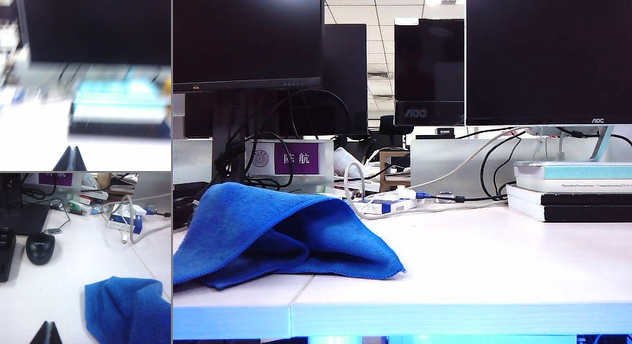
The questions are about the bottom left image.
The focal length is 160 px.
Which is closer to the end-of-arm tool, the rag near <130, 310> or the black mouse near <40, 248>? rag
